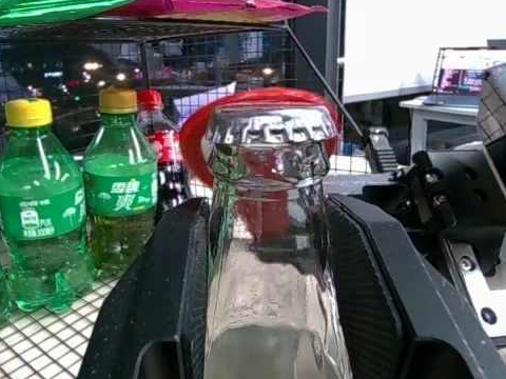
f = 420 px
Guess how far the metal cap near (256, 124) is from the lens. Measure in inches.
3.3 inches, roughly.

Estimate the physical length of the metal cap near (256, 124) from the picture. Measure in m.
It measures roughly 0.027 metres.

